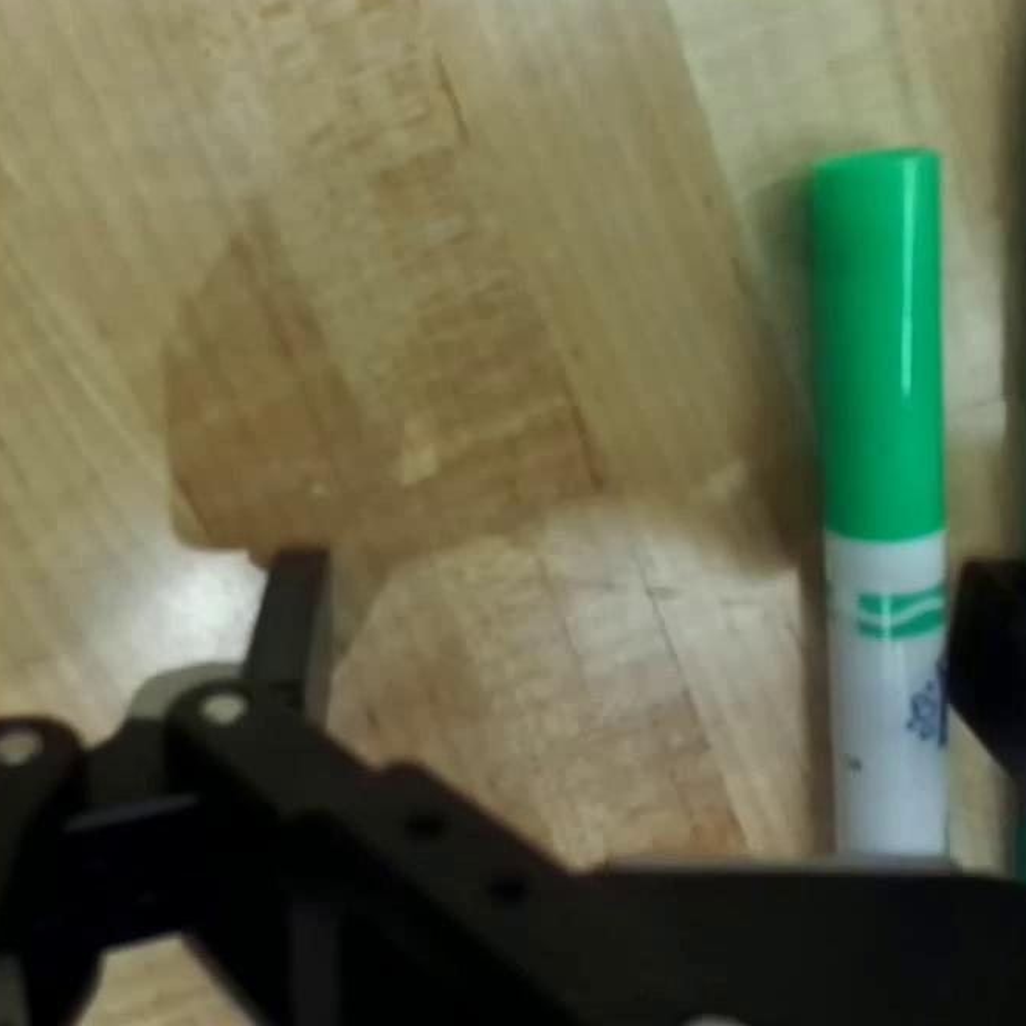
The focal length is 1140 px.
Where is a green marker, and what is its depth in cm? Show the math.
Pixel: (873, 191)
Endpoints: (824, 504), (944, 502)
Span in the image = √((944 - 824)² + (504 - 502)²) = 120 px
True span ≈ 1.4 cm
Distance from the camera = focal length · true span / span in the image = 1140 · 1.4 / 120 = 13.3 cm
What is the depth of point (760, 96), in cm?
13.7
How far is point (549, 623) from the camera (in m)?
0.158
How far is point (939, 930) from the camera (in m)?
0.087
